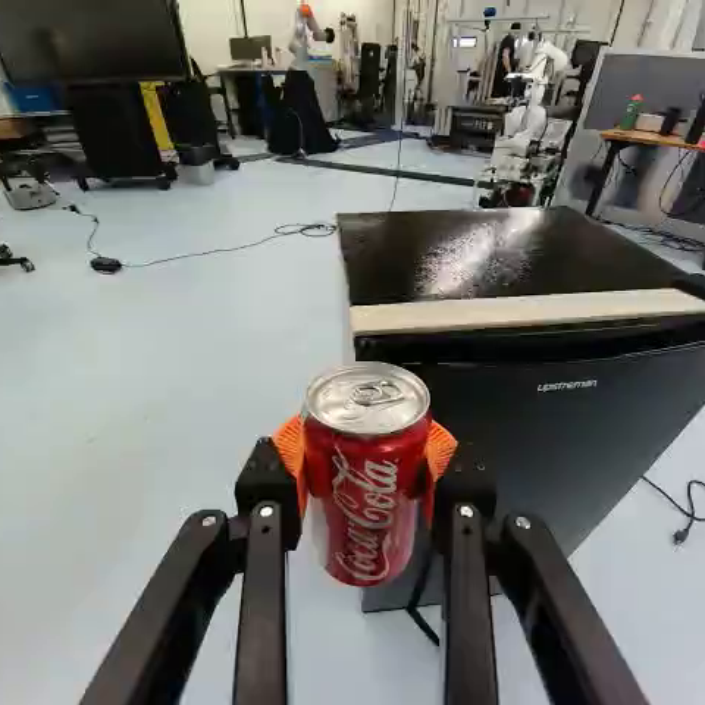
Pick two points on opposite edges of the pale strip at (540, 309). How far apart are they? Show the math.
Actual size ≈ 42.5 cm
Edge pixels: (352, 320), (704, 301)
Apparent size = √((704 − 352)² + (320 − 301)²) = 353 px
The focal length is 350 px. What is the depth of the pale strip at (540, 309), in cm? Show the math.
Distance = focal length × actual size ÷ apparent size = 350 × 42.5 ÷ 353 = 42.1 cm
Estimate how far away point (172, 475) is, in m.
1.09
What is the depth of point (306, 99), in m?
4.80
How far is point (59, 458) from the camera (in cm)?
113.6
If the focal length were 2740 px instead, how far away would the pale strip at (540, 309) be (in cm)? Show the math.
Distance = focal length × actual size ÷ apparent size = 2740 × 42.5 ÷ 353 = 329.9 cm
